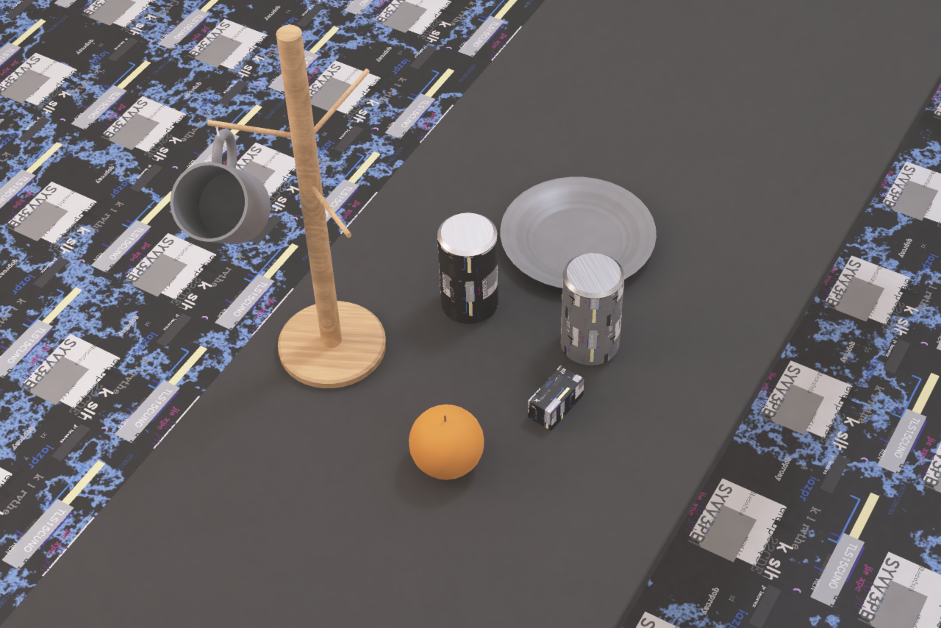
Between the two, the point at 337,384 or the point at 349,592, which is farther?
the point at 337,384

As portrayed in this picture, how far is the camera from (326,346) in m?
1.774

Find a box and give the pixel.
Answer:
[556,398]

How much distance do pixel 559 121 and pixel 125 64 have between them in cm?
140.3

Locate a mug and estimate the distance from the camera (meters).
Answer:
[220,198], 1.635 meters

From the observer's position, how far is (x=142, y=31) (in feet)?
10.557

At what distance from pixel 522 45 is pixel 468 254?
51.3 cm

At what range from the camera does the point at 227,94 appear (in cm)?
308.6

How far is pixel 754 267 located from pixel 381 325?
0.445m

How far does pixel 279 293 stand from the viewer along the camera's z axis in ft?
9.000

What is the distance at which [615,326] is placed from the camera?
5.668ft

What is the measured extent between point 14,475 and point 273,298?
528 mm

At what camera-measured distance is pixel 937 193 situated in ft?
9.399

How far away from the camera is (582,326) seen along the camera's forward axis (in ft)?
5.619

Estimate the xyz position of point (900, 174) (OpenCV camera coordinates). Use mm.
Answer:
(789, -256, 2899)

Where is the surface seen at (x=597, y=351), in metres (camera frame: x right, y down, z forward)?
(0.140, 0.042, 1.743)

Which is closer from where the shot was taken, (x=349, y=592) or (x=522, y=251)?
(x=349, y=592)

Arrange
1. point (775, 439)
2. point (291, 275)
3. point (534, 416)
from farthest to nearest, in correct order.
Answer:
point (291, 275), point (775, 439), point (534, 416)

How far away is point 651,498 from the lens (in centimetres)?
164.9
